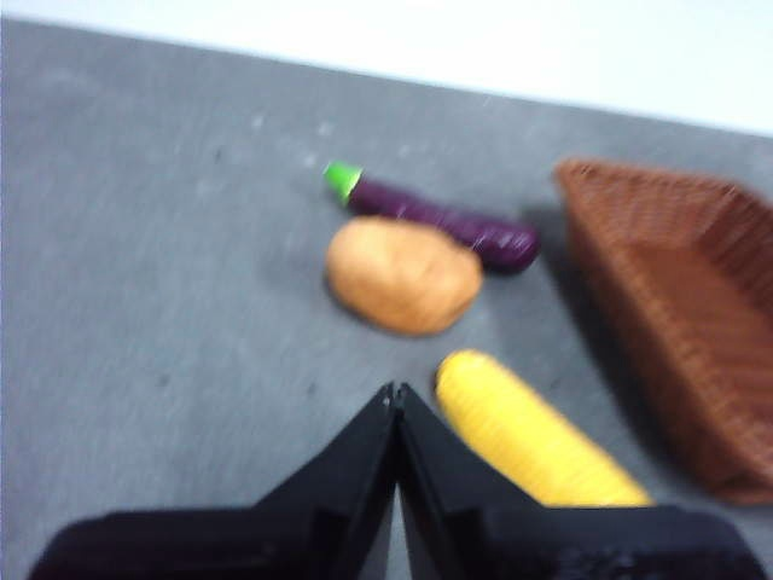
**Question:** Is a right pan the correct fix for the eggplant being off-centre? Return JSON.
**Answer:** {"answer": "yes"}

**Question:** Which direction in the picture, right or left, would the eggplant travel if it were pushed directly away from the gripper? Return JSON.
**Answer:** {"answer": "right"}

